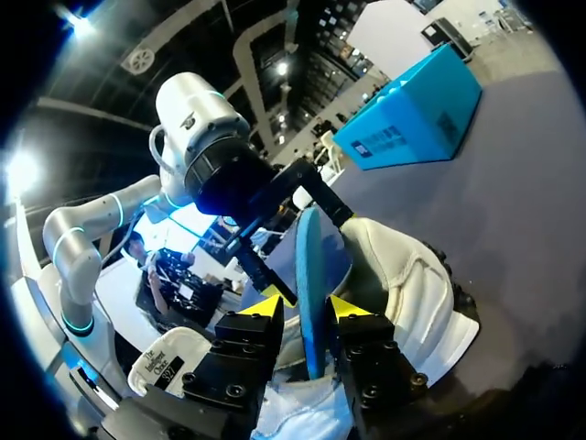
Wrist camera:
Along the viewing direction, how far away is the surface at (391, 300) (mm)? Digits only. 82
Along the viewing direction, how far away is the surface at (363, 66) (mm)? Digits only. 4676
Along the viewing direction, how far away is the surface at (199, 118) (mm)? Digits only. 170
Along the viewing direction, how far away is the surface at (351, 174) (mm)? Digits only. 654
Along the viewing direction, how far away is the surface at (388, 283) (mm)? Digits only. 82
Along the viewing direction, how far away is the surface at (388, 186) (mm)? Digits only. 367
